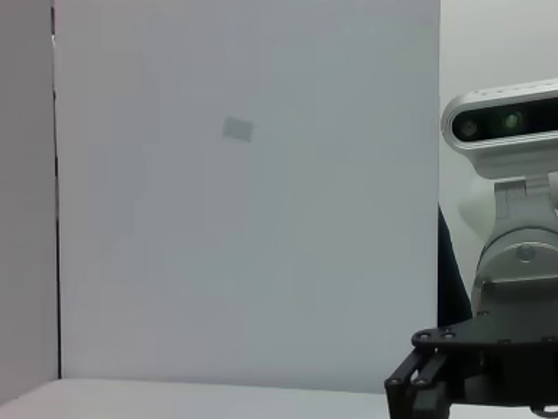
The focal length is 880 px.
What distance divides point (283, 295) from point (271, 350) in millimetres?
61

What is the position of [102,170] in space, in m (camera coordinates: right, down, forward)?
(-0.188, -0.042, 0.951)

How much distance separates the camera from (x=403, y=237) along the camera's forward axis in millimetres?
887

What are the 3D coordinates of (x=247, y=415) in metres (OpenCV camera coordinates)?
(-0.030, 0.193, 0.829)

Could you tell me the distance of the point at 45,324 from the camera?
955mm

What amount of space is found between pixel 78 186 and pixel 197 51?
0.640 feet

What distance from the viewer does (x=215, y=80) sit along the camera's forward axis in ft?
3.006

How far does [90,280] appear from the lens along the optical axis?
967mm

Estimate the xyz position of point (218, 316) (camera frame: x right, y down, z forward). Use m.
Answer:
(-0.065, 0.114, 0.939)

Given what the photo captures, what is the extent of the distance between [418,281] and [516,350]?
1.588 ft

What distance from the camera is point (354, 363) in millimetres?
908

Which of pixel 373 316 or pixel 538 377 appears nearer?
pixel 538 377

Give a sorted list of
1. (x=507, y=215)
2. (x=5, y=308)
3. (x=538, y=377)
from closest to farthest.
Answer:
1. (x=538, y=377)
2. (x=507, y=215)
3. (x=5, y=308)

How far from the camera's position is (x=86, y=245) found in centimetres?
96.4

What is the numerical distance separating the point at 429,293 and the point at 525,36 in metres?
1.089

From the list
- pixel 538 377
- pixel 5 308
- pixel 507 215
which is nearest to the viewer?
pixel 538 377

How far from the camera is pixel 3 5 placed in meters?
0.849

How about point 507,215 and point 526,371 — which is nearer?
point 526,371

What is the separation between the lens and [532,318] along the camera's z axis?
43.3cm

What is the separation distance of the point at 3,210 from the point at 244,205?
0.236m

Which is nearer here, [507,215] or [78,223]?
[507,215]

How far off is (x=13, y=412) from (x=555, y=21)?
137.6 cm

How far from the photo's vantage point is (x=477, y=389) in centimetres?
42.2
